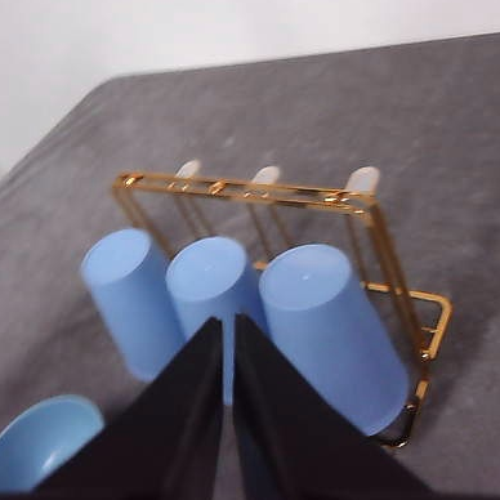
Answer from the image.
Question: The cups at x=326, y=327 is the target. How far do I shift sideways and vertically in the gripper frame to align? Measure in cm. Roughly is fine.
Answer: Aligning the claw with the cups at x=326, y=327 in the end effector's frame takes 6 centimetres right and 12 centimetres down.

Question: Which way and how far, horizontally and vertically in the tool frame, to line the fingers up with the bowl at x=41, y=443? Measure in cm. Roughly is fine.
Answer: It's 16 centimetres left and 30 centimetres down in the gripper's frame.

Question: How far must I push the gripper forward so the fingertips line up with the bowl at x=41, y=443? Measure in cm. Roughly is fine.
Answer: Looks like 28 centimetres.

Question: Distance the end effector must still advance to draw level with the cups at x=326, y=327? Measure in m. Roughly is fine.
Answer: The cups at x=326, y=327: 0.18 metres.

